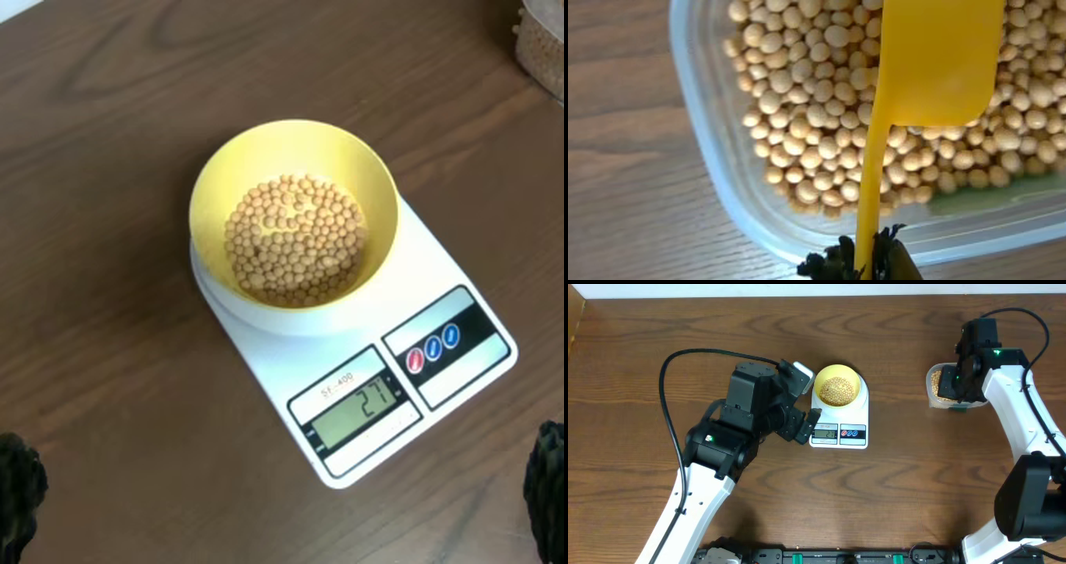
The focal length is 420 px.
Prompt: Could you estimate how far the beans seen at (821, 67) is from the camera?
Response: Looks like 134 mm.

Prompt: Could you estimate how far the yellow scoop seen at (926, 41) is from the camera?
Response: Looks like 111 mm.

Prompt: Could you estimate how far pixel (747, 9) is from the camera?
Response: Looks like 134 mm.

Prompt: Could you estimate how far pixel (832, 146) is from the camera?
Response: Looks like 138 mm.

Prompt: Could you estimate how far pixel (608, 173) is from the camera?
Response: Looks like 215 mm.

